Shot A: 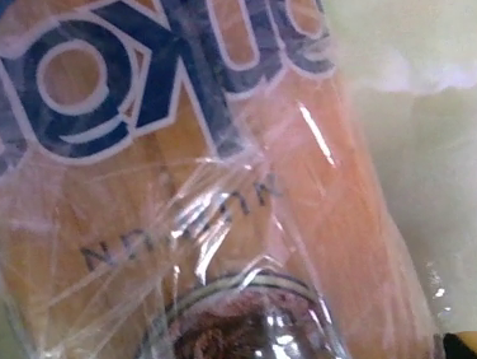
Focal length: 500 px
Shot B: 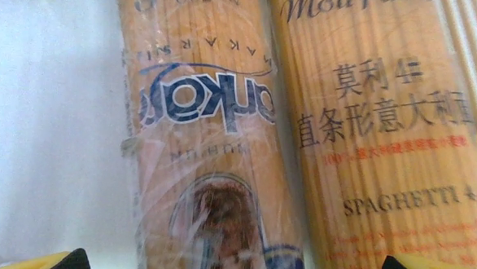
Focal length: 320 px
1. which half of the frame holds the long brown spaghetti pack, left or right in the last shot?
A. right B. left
A
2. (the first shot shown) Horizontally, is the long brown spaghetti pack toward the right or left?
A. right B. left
B
